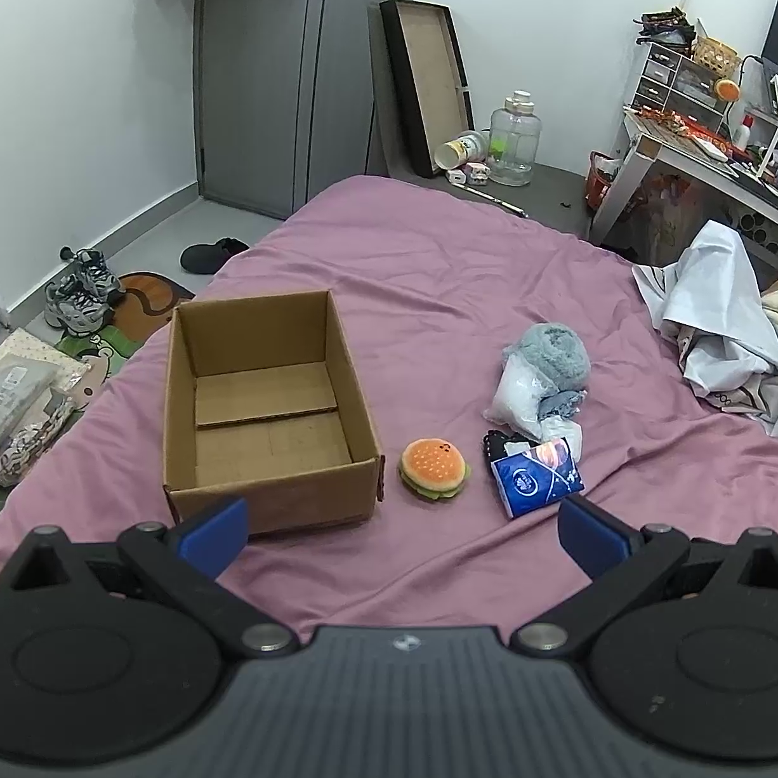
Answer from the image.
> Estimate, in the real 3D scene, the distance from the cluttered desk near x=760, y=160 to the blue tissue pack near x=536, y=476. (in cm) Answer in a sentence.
The real-world distance between the cluttered desk near x=760, y=160 and the blue tissue pack near x=536, y=476 is approximately 93.9 centimetres.
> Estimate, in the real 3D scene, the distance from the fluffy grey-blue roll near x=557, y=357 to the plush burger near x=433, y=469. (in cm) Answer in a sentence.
The real-world distance between the fluffy grey-blue roll near x=557, y=357 and the plush burger near x=433, y=469 is approximately 16.9 centimetres.
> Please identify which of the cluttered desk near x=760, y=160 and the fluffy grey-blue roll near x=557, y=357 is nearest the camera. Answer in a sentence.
Comparing how far the cluttered desk near x=760, y=160 and the fluffy grey-blue roll near x=557, y=357 are from the camera, the nearer is the fluffy grey-blue roll.
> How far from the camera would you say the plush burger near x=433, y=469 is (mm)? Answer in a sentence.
The depth of the plush burger near x=433, y=469 is 397 millimetres.
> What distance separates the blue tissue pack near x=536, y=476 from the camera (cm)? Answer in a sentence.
In this image, the depth of the blue tissue pack near x=536, y=476 is roughly 39.0 centimetres.
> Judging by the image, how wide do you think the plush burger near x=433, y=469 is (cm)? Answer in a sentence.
The real-world width of the plush burger near x=433, y=469 is close to 6.1 centimetres.
